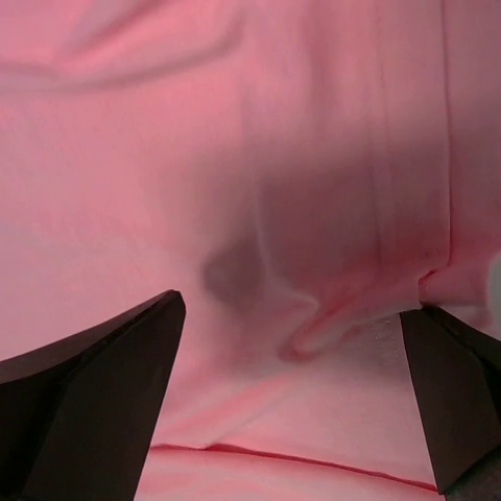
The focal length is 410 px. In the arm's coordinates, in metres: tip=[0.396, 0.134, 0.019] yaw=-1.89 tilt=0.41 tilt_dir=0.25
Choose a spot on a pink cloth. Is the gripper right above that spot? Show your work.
Pink cloth: at (293, 162)
Going straight down, the gripper lands at: (292, 301)
Offset right in the picture: about 0.000 m
Offset up in the picture: about 0.051 m
Picture right, in the arm's axes = (cos(yaw), sin(yaw)) = (cos(-1.89), sin(-1.89)) = (-0.314, -0.949)
Picture up, in the arm's axes = (-sin(yaw), cos(yaw)) = (0.949, -0.314)
Move = offset right * picture right + offset up * picture up = 0.000 * (-0.314, -0.949) + 0.051 * (0.949, -0.314) = (0.048, -0.016) m
Goal = tip + move = (0.396, 0.134) + (0.048, -0.016) = (0.444, 0.118) m
Distance to move = sqrt(0.048^2 + (-0.016)^2) = 0.051 m
Lined up (within 0.02 m)? 0.051 >= 0.02, so no
